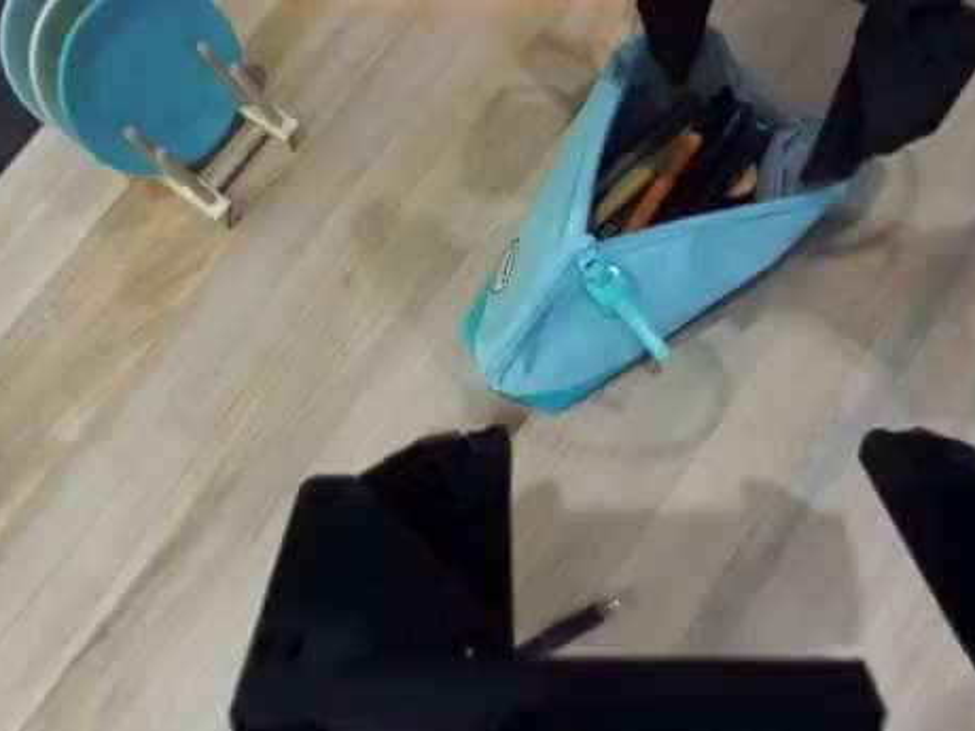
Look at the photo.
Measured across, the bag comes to 11.4 centimetres.
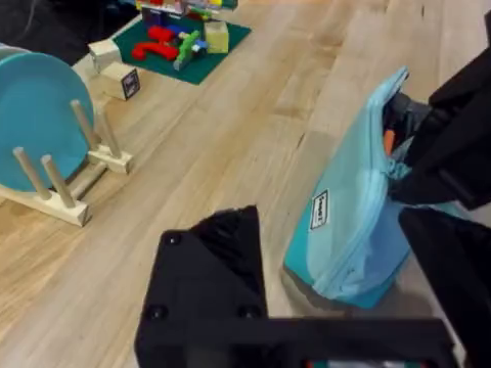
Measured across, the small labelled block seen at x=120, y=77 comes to 4.2 centimetres.
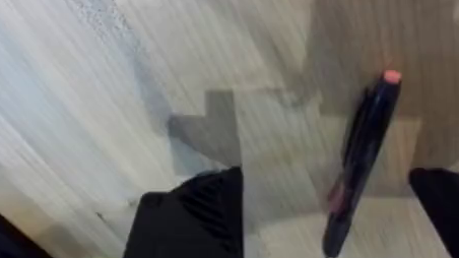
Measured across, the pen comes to 1.5 centimetres.
